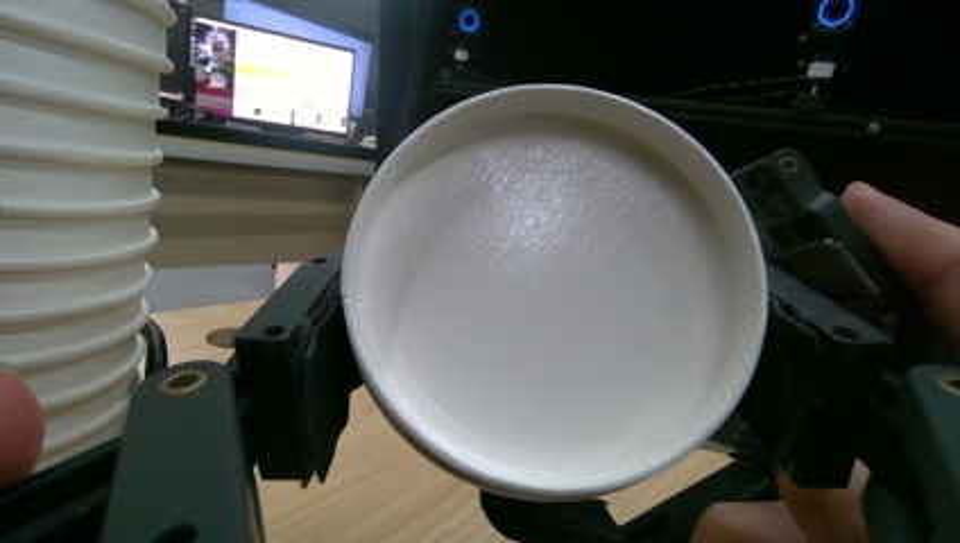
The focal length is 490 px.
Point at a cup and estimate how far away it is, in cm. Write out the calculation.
Position in the image: (555, 302)
Endpoints: (366, 383), (739, 197)
Span in pixels = √((739 - 366)² + (383 - 197)²) = 417 px
Real span ≈ 7.0 cm
Distance from the camera = focal length · real span / span in pixels = 490 · 7.0 / 417 = 8.2 cm
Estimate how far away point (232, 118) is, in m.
1.89
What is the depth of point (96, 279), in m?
0.14
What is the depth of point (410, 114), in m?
1.56
